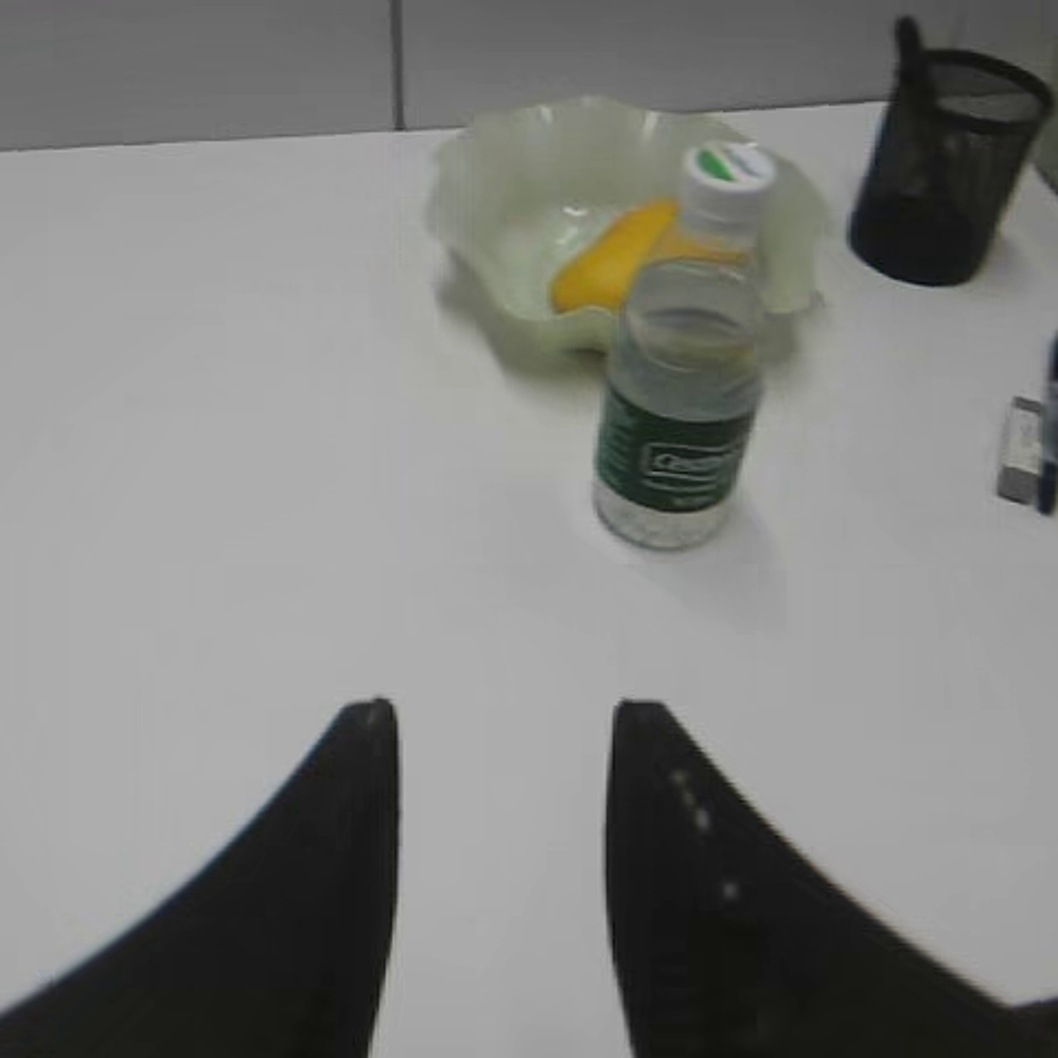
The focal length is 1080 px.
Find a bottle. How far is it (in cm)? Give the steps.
Position in the image: (684, 369)
Endpoints: (619, 335), (755, 353)
Apparent size = sqrt((755 - 619)^2 + (353 - 335)^2) = 137 px
Real size ≈ 5.0 cm
Depth = focal length * real size / apparent size = 1080 * 5.0 / 137 = 39.4 cm
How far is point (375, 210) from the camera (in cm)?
64.1
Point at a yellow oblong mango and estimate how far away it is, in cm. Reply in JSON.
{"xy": [600, 274], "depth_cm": 53.5}
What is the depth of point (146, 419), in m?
0.51
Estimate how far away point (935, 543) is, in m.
0.48
